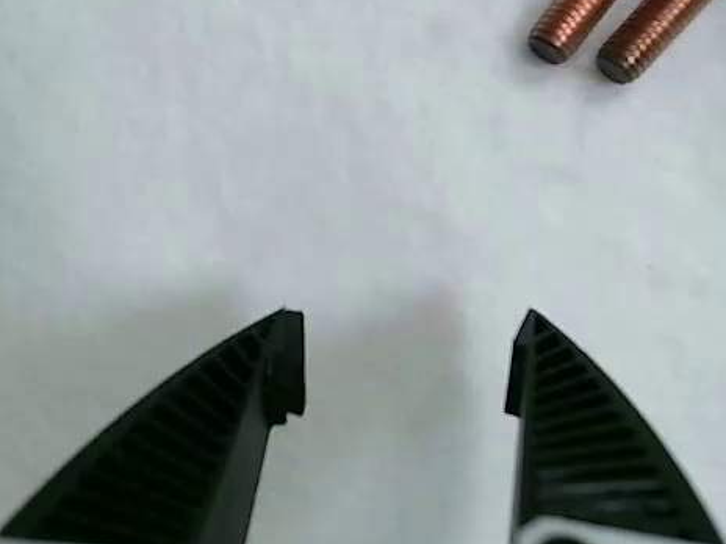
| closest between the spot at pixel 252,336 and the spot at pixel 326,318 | The spot at pixel 252,336 |
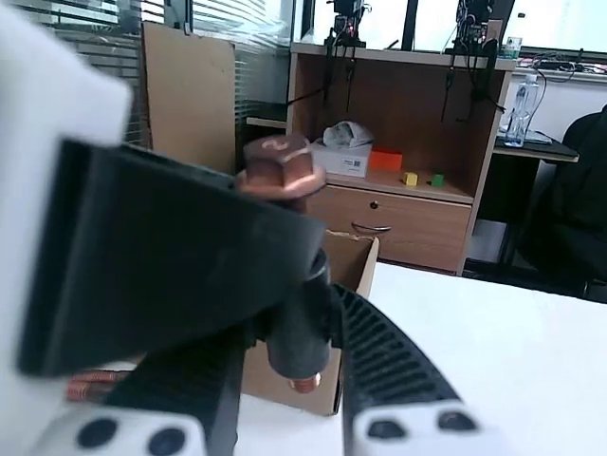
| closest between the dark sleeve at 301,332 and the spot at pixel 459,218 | The dark sleeve at 301,332 |
